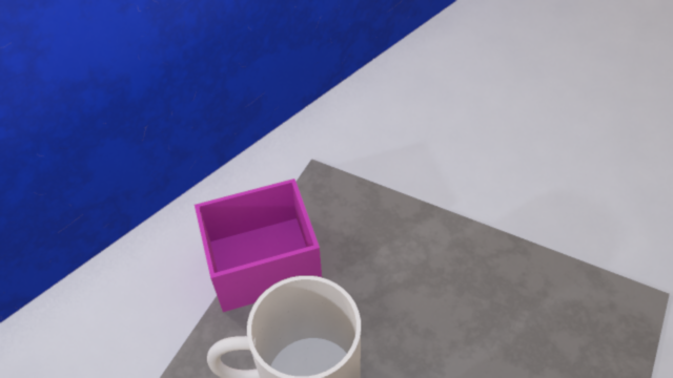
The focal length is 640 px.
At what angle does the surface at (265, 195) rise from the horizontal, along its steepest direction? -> 90°
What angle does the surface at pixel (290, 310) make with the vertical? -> 0°
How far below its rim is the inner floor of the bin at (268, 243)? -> 59 mm
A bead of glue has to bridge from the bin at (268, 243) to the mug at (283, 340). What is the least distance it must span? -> 47 mm
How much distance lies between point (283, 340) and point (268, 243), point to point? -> 113 mm
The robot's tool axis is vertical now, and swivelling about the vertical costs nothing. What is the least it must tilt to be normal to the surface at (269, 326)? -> 90°
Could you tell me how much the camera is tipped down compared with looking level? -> 52°
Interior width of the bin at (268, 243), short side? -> 74 mm
